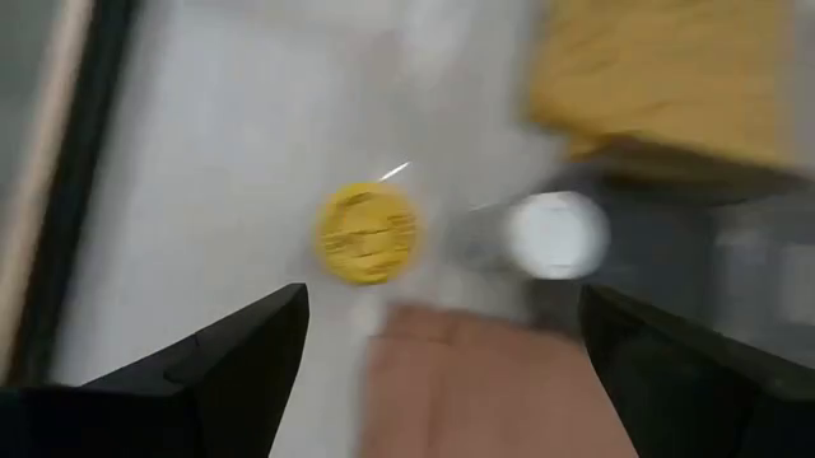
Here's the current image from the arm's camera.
For the next grasp on the white cap @ (558, 234), shift left or shift right?
=> right
In order to align with the yellow cap @ (364, 233), should the arm translate left or right?
=> left
how far do the fingers have to go forward to get to the white cap @ (558, 234)
Report lengths in mm.
=> 100 mm
